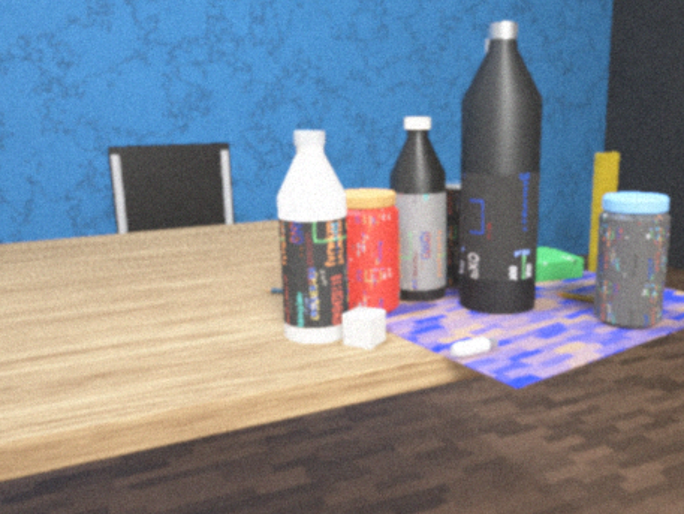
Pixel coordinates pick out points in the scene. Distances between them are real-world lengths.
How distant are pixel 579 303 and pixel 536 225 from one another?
114 millimetres

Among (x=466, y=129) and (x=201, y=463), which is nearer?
(x=466, y=129)

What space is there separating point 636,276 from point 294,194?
1.137 ft

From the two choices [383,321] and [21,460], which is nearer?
[21,460]

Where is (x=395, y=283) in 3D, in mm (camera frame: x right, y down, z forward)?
(61, 30, 710)

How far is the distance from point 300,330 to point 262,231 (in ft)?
2.21

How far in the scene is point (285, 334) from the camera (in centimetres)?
65.6

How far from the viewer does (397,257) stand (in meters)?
0.71

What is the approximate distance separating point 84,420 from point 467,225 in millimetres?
425

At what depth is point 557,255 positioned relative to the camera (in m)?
0.86

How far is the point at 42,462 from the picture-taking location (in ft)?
1.53

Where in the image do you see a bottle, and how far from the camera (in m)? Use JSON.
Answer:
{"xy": [500, 180], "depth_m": 0.663}

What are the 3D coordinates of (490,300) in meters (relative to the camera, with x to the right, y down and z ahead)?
(0.165, 0.048, 0.694)

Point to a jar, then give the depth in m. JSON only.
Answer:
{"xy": [632, 259], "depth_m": 0.612}

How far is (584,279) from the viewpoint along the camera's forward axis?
83.2cm

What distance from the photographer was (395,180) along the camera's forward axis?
737 mm

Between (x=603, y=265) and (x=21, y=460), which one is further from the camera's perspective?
(x=603, y=265)

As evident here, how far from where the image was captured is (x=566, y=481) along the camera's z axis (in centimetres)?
160.4

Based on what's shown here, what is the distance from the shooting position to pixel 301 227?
606mm
